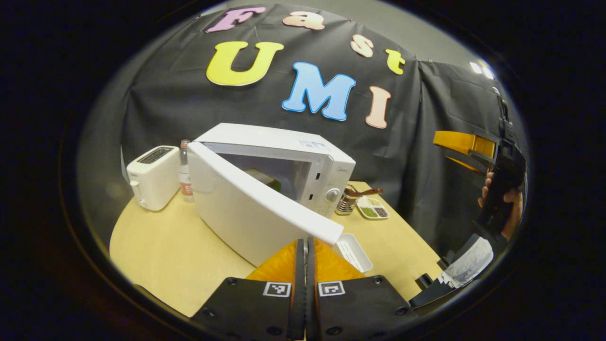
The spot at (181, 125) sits 19.6 in from the camera.
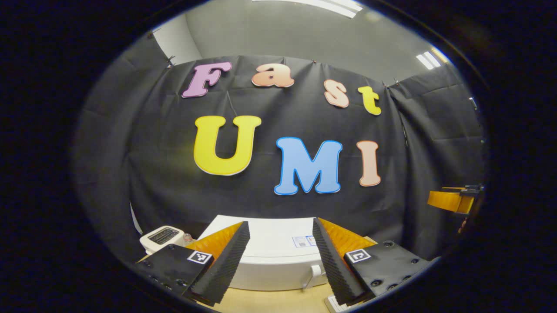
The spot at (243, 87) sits 27.1 in from the camera.
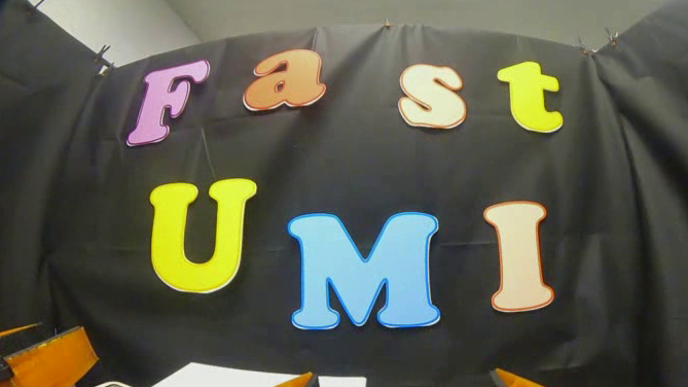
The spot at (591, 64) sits 33.6 in from the camera.
